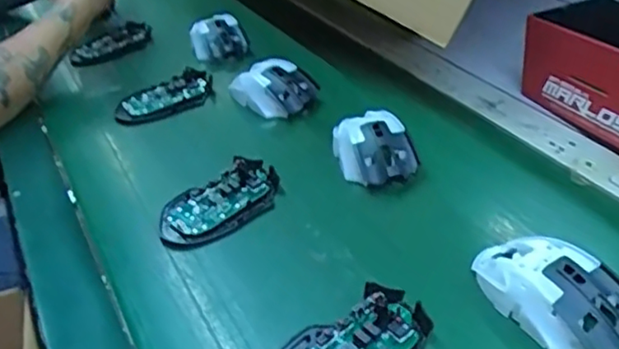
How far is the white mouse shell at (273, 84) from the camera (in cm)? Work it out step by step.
Edges: (250, 66), (302, 111)
True size ≈ 7.6 cm
Size in the image = sqrt((302 - 250)^2 + (111 - 66)^2) = 69 px
Focal length ≈ 630 px
Distance = focal length * true size / size in the image = 630 * 7.6 / 69 = 69.4 cm
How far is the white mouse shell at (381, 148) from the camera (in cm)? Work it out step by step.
Edges: (334, 156), (407, 132)
True size ≈ 7.1 cm
Size in the image = sqrt((407 - 334)^2 + (156 - 132)^2) = 77 px
Distance = focal length * true size / size in the image = 630 * 7.1 / 77 = 58.1 cm
